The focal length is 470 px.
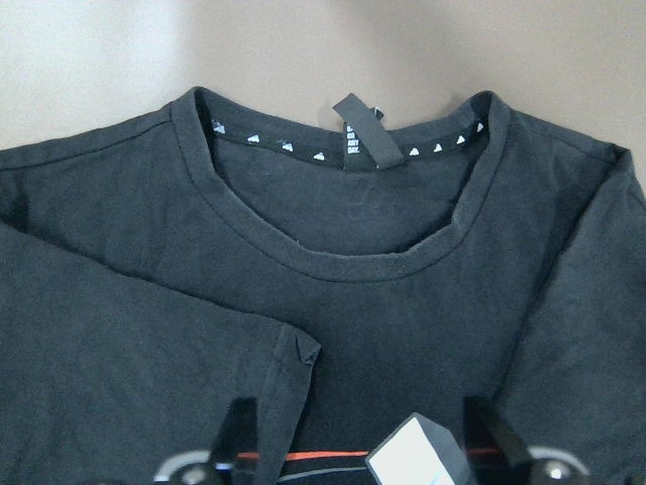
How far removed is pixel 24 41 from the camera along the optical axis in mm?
286

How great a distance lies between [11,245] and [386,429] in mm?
214

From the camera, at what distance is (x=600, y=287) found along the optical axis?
30.3 cm

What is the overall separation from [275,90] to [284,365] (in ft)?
0.591

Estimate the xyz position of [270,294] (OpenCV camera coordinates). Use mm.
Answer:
(-29, 27, 259)

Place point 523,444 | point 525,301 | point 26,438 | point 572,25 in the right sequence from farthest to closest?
point 572,25, point 525,301, point 26,438, point 523,444

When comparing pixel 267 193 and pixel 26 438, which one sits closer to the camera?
pixel 26 438

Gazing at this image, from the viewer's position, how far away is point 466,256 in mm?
294

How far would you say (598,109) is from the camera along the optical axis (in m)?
0.369

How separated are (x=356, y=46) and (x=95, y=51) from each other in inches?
6.95

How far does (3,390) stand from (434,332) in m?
0.222

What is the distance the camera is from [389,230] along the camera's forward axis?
0.289m

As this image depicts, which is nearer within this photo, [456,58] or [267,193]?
[267,193]

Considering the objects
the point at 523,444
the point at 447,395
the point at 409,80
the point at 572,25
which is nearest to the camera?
the point at 523,444

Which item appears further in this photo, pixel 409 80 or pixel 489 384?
pixel 409 80

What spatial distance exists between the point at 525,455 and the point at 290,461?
0.154 metres

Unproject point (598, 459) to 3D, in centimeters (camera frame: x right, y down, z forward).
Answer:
(15.9, 12.4, 27.0)

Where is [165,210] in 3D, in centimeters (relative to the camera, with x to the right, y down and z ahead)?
(-8.7, -1.9, 25.8)

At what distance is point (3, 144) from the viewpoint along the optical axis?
260 mm

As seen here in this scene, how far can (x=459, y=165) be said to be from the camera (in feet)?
1.037

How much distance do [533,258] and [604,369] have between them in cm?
7.8

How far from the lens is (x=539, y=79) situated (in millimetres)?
368

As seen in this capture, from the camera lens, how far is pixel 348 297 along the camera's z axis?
0.270 metres
